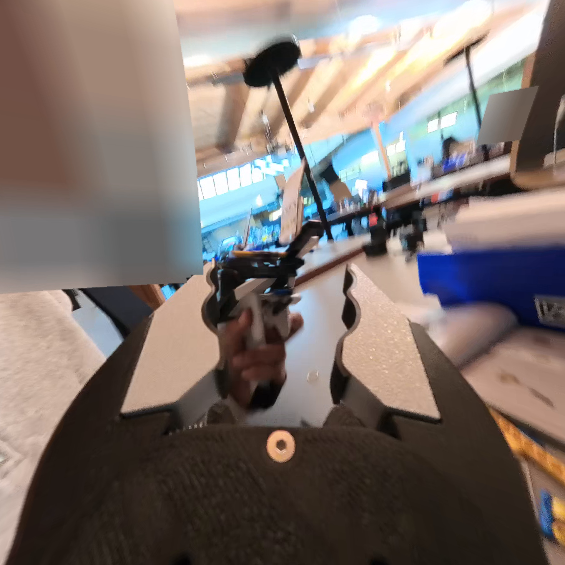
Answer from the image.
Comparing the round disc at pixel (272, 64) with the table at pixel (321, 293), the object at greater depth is the round disc.
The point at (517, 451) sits 17 cm from the camera.
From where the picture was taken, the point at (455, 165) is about 372 cm away.
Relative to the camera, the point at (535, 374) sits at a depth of 21 cm.
